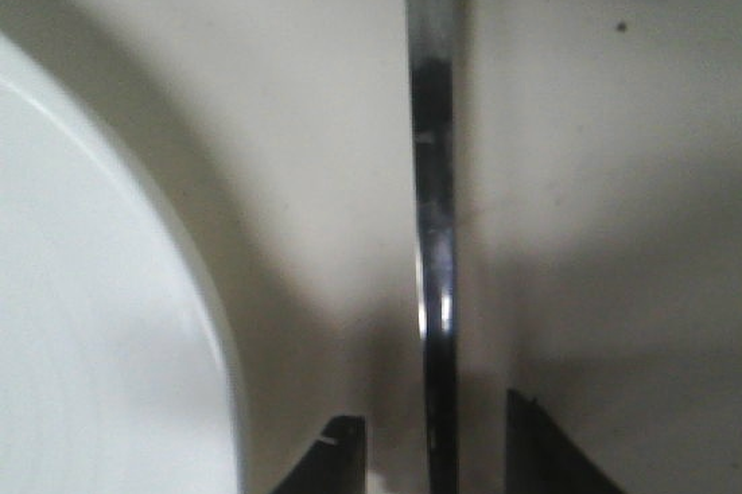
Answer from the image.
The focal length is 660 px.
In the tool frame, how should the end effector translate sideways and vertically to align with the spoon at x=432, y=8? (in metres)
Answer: 0.002 m to the left; 0.074 m up.
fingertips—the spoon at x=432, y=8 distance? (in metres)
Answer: 0.077 m.
